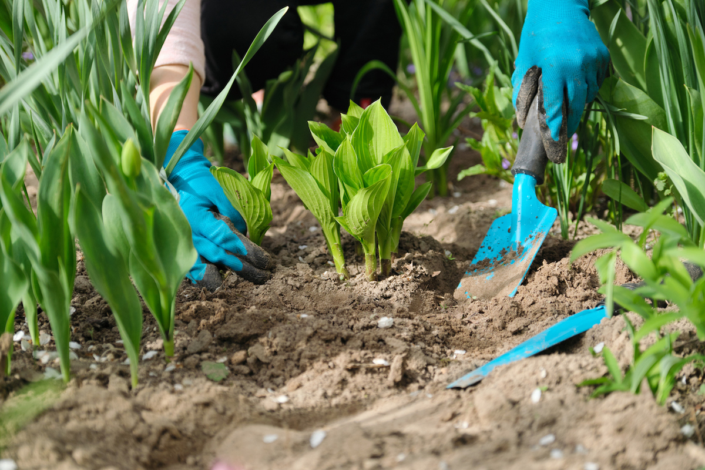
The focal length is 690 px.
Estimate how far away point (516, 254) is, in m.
0.778
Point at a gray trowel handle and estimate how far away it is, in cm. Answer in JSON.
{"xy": [531, 147], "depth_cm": 77.0}
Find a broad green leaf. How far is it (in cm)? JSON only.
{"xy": [109, 275], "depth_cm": 55.9}
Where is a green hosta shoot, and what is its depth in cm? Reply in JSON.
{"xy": [250, 191], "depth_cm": 75.0}
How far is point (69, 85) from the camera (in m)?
0.614
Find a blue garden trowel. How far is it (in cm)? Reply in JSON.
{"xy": [513, 226], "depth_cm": 79.1}
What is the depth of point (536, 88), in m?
0.766
